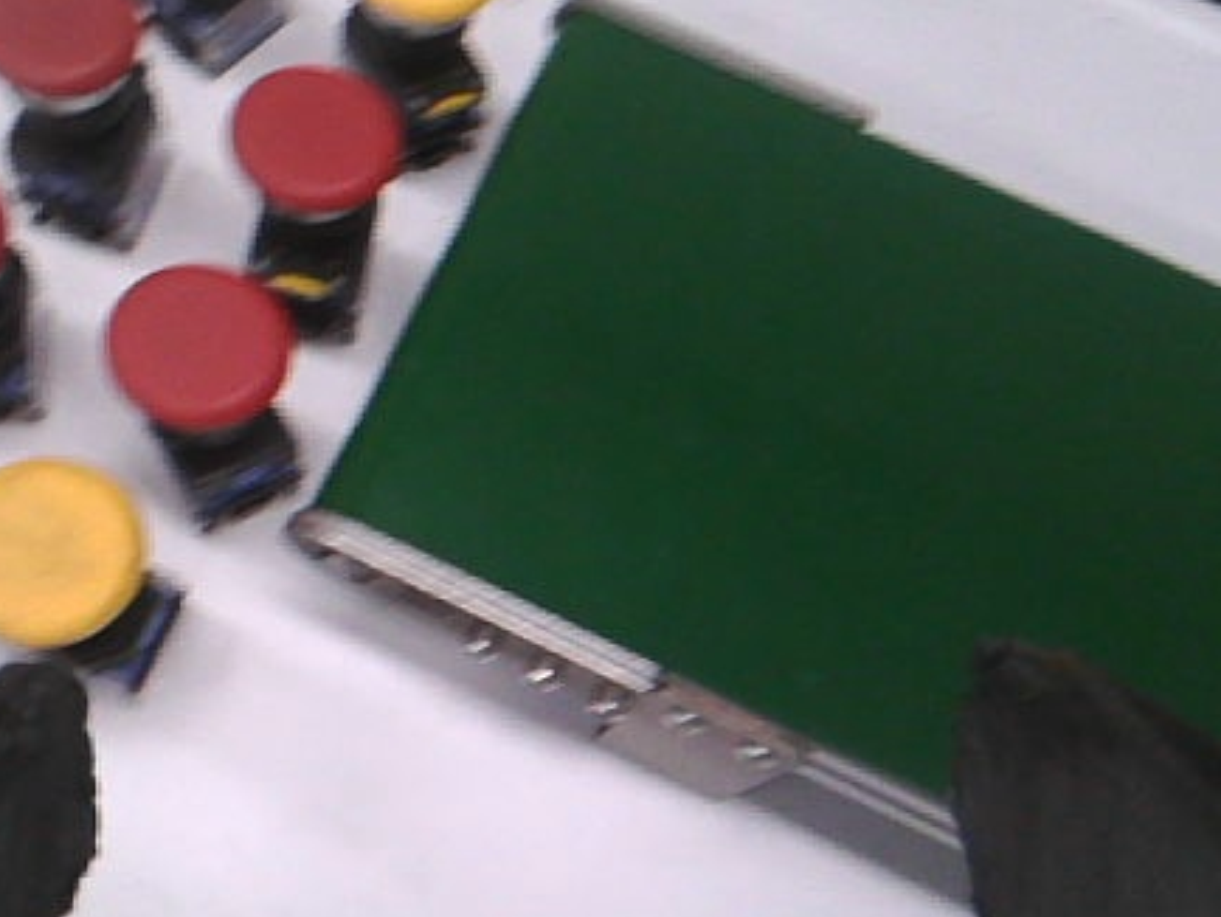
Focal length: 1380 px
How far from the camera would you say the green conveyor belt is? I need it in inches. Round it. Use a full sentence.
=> The camera is separated from the green conveyor belt by 12 inches.
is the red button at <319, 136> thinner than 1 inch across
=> Nope
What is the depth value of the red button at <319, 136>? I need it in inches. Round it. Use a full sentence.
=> As far as I can tell, the red button at <319, 136> is 12 inches from the camera.
